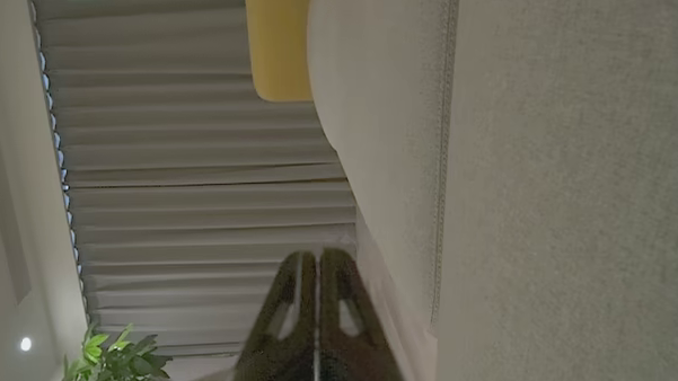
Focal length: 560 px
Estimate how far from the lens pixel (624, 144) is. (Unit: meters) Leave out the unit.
0.184
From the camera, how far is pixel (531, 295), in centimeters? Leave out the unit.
24.8
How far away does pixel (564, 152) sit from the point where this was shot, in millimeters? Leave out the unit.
220
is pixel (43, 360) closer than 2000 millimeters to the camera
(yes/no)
no
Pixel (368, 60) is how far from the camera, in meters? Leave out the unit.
0.834
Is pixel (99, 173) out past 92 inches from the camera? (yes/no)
yes
